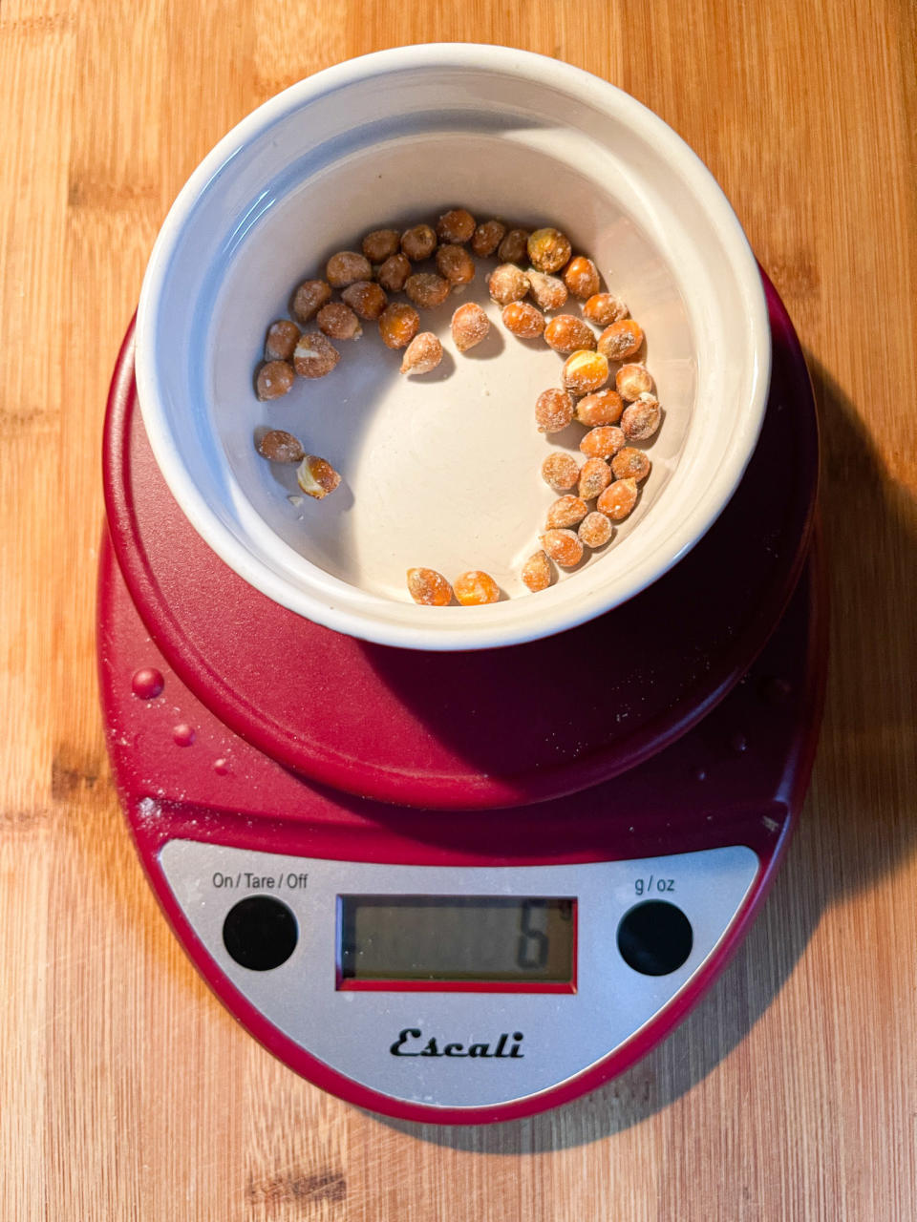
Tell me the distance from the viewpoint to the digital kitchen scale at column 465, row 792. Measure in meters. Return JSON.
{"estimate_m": 0.263}
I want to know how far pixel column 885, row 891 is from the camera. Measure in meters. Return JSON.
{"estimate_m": 0.303}
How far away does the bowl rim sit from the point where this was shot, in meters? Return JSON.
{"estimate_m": 0.227}
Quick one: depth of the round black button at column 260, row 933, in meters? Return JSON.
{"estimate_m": 0.283}
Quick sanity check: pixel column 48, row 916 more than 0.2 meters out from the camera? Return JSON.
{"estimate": true}
